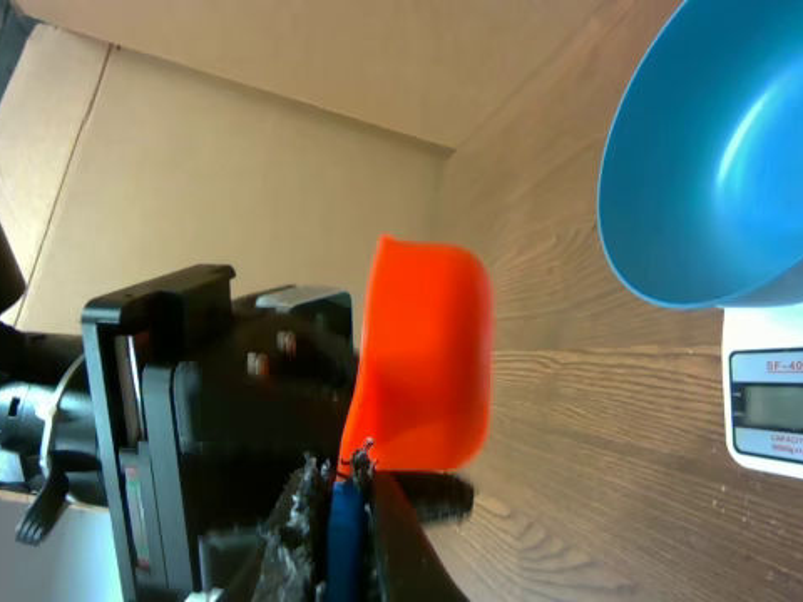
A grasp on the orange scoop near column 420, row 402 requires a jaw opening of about 1.2 in.
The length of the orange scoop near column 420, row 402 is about 2.0 in.
